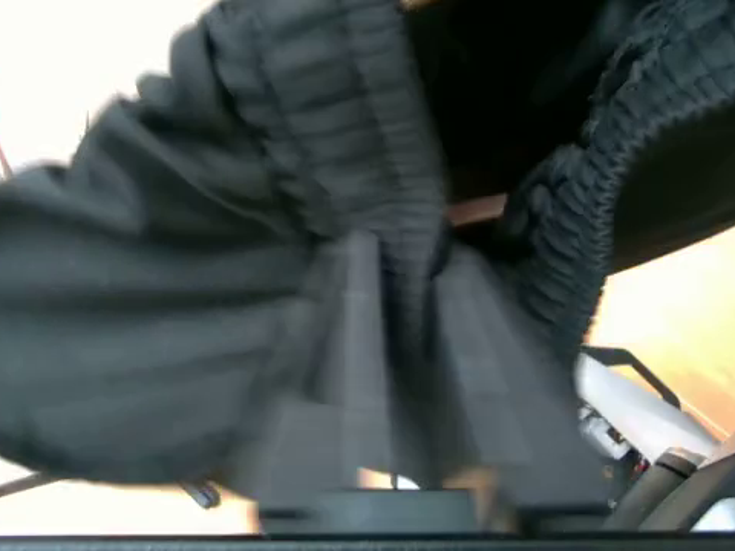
The estimated depth of the spot at column 599, row 366 from the camera is 97.0 cm.
The spot at column 717, row 470 appears at a camera distance of 40.1 cm.
The depth of the spot at column 676, row 372 exceeds that of the spot at column 37, row 118 by 19.0 cm.
Looking through the camera, the spot at column 718, row 505 is about 37.6 cm away.
The depth of the spot at column 616, row 423 is 94.9 cm.
